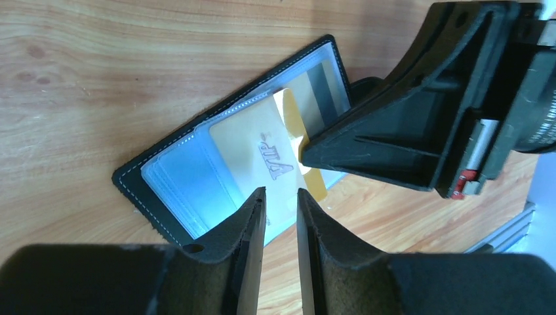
lateral move to align with the card holder @ (182, 150) = left 5 cm
approach-axis distance from the gripper tips to the card holder @ (182, 150) = 2 cm
